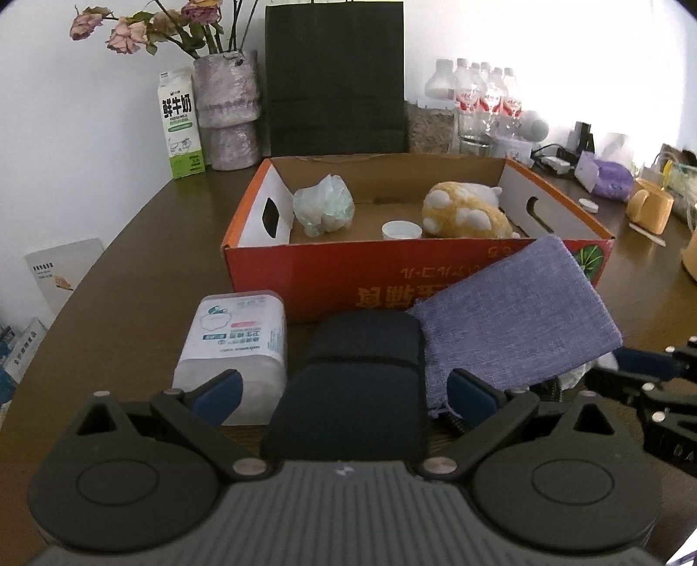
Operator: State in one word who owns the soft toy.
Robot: Unknown
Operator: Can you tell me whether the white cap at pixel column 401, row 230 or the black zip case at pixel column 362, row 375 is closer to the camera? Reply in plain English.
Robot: Weighing the white cap at pixel column 401, row 230 against the black zip case at pixel column 362, row 375 for camera distance, the nearer is the black zip case.
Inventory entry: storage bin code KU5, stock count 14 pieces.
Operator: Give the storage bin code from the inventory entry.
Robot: Bin code KU5
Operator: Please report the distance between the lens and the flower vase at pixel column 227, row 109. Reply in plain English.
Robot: The flower vase at pixel column 227, row 109 is at a depth of 50.7 cm.
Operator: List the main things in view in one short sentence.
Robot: There is an open red box with a plush toy, a purplish cloth, a clear plastic container, a black bag, a vase of flowers, a milk carton, some bottles and a yellow mug.
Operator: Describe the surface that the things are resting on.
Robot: They are on a dark brown tabletop beside a white wall.
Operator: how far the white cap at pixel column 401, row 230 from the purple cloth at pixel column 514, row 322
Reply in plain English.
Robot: The actual distance between the white cap at pixel column 401, row 230 and the purple cloth at pixel column 514, row 322 is close to 17.8 cm.
